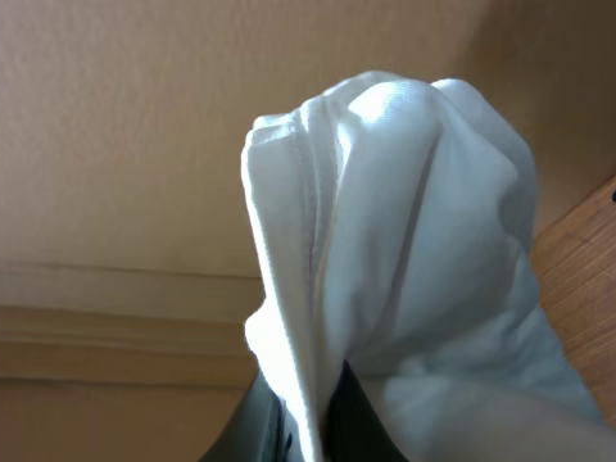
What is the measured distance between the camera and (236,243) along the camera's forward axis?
370 millimetres

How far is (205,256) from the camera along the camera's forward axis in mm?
382

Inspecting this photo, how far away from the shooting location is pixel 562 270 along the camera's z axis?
1.223ft

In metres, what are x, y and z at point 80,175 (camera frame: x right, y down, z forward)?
(-0.158, -0.039, 0.289)

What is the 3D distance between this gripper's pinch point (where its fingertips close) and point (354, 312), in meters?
0.021

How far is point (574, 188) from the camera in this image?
0.346 meters

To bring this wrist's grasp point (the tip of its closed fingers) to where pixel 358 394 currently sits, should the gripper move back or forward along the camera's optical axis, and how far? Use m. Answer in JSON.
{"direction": "back", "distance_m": 0.021}

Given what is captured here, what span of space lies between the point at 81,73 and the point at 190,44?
0.210ft

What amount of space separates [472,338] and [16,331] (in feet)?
1.371

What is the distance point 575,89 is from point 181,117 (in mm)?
248

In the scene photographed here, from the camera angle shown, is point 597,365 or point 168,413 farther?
point 168,413

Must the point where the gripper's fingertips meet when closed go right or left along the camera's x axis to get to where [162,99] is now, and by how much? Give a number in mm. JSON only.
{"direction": "left", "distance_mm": 85}

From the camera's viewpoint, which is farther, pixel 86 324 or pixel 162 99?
pixel 86 324

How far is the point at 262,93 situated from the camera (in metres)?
0.246

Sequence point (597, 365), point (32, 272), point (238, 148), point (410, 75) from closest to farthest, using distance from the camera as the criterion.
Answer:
point (410, 75) < point (238, 148) < point (597, 365) < point (32, 272)

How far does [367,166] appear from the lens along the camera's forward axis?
111 millimetres

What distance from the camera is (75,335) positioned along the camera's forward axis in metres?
0.403

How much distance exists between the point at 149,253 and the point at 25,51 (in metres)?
0.194

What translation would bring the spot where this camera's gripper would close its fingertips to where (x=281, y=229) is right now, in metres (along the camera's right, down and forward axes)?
(-0.006, -0.034, 0.011)

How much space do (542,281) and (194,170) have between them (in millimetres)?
332

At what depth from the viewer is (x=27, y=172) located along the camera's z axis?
283 mm

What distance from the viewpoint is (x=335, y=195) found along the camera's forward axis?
0.110 metres

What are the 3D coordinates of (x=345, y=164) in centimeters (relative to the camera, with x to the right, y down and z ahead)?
(1.0, -1.7, 11.0)

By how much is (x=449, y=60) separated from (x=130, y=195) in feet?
0.777

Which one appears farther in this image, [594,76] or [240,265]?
[240,265]

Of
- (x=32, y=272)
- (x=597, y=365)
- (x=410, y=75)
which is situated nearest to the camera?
(x=410, y=75)

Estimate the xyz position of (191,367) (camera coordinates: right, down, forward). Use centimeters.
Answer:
(-11.8, 13.9, 42.3)
